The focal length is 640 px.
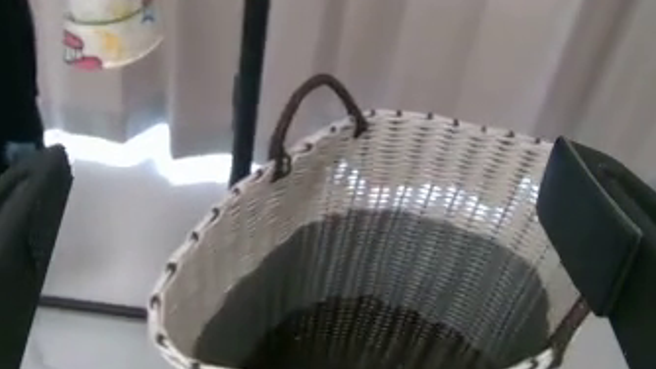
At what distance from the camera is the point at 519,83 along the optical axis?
3.649ft

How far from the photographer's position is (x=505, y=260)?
0.868 m

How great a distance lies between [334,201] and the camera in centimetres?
79.5

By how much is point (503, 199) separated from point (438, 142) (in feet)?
0.390

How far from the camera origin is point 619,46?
1100 mm

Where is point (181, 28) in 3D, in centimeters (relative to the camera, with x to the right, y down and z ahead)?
(-25.2, -27.0, 107.4)

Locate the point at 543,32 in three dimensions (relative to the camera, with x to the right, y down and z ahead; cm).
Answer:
(34.3, -24.5, 105.6)

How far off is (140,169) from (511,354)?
759mm

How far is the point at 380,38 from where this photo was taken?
42.21 inches

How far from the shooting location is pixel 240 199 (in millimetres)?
615

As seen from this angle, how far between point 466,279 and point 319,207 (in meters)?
0.255

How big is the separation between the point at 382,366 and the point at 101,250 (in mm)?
523

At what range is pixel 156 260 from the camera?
3.596 feet

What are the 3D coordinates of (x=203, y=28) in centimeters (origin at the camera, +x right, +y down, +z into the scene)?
(-21.3, -26.8, 106.9)

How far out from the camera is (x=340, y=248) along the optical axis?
2.838 feet

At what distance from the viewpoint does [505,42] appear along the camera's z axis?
106.5 cm

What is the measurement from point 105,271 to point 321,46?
1.750 ft

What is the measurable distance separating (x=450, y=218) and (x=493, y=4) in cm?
37.9
